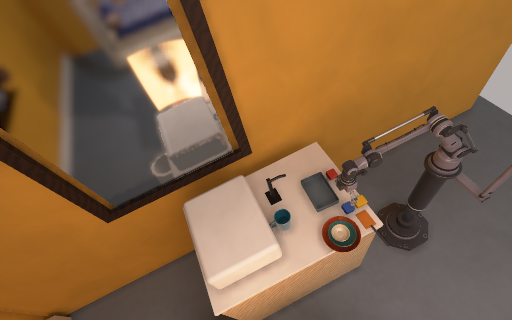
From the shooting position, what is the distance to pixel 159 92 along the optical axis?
1090 mm

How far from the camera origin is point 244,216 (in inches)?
50.57

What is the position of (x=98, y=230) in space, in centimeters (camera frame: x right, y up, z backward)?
(-95.7, -42.8, -161.3)

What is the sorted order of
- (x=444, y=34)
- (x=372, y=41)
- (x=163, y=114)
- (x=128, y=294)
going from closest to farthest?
(x=163, y=114) < (x=372, y=41) < (x=444, y=34) < (x=128, y=294)

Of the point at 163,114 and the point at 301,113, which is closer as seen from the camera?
the point at 163,114

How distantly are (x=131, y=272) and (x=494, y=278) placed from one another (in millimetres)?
2648

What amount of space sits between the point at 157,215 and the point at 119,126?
2.647 ft

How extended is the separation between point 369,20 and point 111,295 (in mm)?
2717

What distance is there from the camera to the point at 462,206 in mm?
2097

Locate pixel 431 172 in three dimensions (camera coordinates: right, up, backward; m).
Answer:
(0.901, -0.064, -1.364)

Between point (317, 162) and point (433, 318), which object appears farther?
point (433, 318)

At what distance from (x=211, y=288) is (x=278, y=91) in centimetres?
105.3

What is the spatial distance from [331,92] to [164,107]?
0.971 meters

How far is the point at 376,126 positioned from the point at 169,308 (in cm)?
217.1

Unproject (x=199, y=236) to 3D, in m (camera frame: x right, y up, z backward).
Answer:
(-0.270, -0.366, -1.271)

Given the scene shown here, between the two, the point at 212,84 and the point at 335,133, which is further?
the point at 335,133

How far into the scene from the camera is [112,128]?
111.9 centimetres

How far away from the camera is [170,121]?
121.4 centimetres

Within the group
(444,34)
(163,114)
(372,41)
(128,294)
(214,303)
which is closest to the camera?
(163,114)

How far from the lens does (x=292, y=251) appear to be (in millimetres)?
1323

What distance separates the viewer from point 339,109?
1.740 metres

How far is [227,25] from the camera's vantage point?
3.445ft

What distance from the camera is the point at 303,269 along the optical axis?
1342mm
